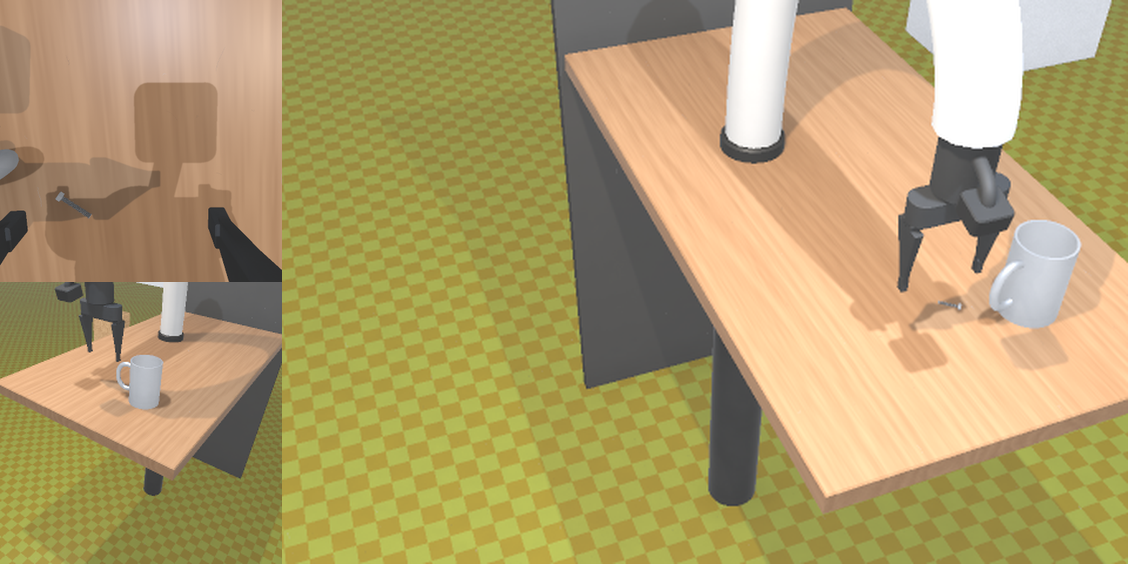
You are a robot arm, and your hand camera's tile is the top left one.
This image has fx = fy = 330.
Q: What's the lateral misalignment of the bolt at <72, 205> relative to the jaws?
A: 3.9 cm left.
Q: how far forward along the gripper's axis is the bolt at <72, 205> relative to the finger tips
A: 7.0 cm.
